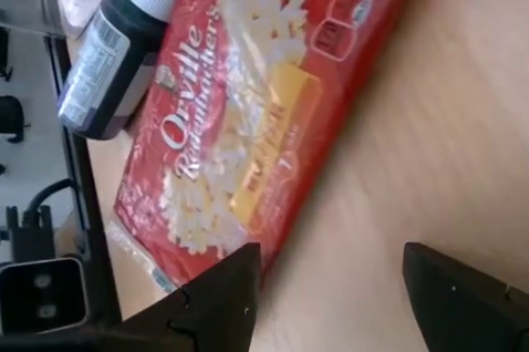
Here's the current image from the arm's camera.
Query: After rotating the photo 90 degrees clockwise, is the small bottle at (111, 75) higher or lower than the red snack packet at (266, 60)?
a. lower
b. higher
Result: b.
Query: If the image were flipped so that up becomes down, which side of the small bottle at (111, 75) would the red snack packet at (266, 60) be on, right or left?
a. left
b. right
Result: b.
